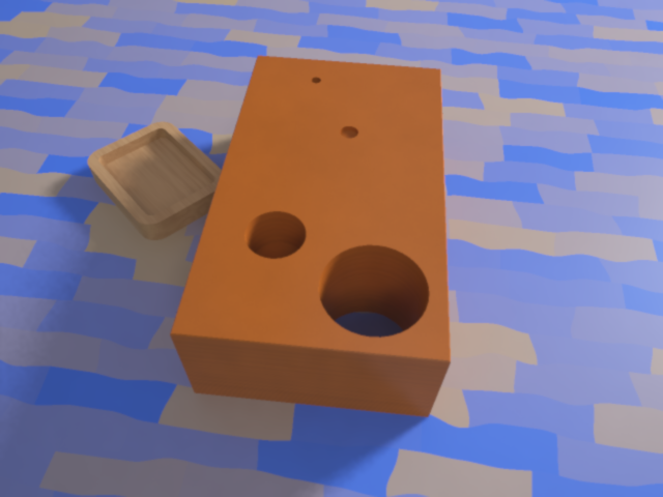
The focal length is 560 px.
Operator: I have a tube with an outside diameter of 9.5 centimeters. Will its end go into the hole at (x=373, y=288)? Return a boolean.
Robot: false
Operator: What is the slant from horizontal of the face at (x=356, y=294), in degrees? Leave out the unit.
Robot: 90
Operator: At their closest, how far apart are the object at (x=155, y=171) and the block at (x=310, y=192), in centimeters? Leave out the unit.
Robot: 1.1
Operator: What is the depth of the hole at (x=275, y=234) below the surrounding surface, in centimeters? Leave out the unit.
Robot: 2.5
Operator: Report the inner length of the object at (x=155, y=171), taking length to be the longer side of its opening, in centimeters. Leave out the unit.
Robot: 6.6
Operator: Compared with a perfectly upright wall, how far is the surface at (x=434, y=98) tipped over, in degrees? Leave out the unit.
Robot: 90
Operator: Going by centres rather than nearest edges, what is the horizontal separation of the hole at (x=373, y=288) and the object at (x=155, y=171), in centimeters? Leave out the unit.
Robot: 17.5
